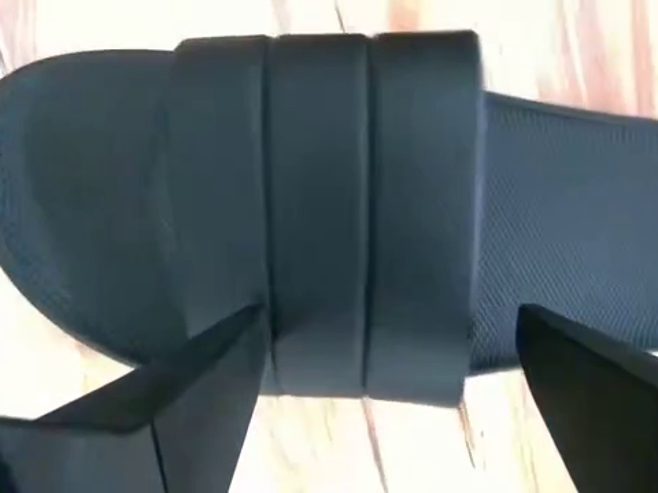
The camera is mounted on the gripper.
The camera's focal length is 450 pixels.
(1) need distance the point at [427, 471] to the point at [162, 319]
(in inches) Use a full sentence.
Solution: A straight line from the point at [427, 471] to the point at [162, 319] would be 4.6 inches long.
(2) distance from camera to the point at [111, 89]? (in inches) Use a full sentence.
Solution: From the viewpoint of this photo, the point at [111, 89] is 5.5 inches away.
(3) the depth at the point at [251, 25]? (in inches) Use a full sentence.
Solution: The point at [251, 25] sits 5.8 inches from the camera.
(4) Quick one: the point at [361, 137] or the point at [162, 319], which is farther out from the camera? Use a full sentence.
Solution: Looking at the point at [162, 319] and the point at [361, 137], the one further back is the point at [162, 319].
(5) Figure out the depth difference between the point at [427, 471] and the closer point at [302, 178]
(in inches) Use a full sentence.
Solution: Depth-wise, the point at [427, 471] exceeds the point at [302, 178] by 1.9 inches.
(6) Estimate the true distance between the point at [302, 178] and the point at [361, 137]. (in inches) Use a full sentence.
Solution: A string stretched from the point at [302, 178] to the point at [361, 137] would measure 0.8 inches.
